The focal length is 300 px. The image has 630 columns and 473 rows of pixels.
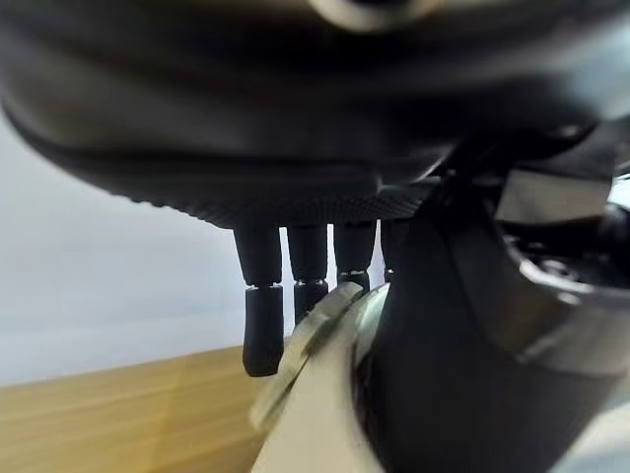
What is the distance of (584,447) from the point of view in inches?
4.73

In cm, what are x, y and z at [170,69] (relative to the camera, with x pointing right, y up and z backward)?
(-2.3, 2.7, -5.0)

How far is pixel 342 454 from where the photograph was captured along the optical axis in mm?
60

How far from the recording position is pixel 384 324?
0.240 feet

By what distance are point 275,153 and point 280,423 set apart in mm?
65

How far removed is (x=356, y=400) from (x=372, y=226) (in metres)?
0.074

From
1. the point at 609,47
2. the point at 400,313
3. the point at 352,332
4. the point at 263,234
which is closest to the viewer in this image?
the point at 609,47

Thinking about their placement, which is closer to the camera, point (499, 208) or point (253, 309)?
point (499, 208)

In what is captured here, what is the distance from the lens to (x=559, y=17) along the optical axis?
39 millimetres

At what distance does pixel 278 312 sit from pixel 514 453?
0.100 metres

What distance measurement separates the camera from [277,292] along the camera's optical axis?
0.139 metres

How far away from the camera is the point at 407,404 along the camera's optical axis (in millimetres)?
68

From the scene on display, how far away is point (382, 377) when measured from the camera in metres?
0.074

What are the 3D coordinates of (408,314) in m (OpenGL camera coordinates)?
(0.021, -0.018, -0.065)

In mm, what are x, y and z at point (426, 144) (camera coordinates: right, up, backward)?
(22, 18, -57)

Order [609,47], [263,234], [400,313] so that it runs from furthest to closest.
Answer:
[263,234]
[400,313]
[609,47]

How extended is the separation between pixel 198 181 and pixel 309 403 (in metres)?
0.059

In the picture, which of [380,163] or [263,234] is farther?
[263,234]

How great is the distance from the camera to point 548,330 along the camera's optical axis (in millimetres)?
46

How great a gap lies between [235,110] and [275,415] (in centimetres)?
9.8

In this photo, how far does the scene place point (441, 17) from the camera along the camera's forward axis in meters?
0.042

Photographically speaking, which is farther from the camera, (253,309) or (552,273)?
(253,309)
